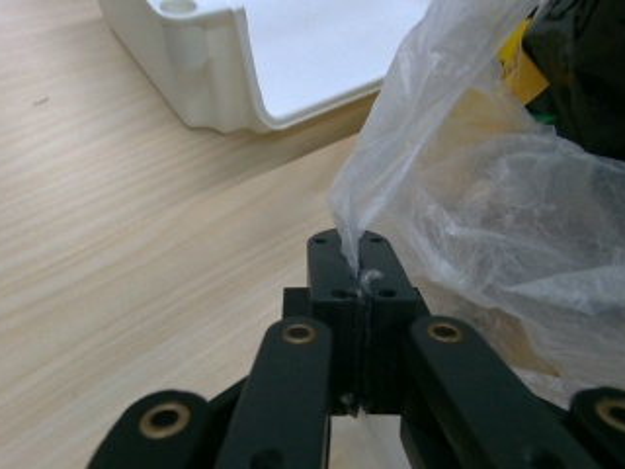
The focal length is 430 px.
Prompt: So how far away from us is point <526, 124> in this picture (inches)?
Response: 7

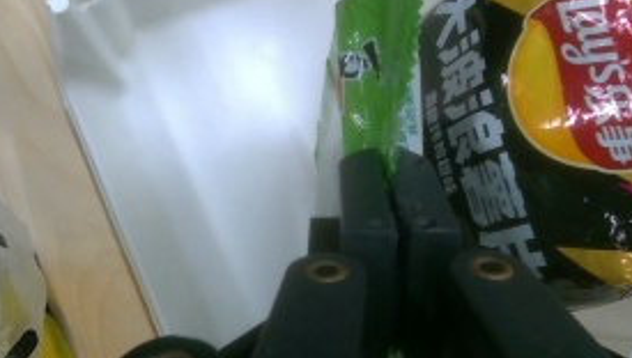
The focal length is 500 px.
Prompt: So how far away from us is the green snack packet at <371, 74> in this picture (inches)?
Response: 5

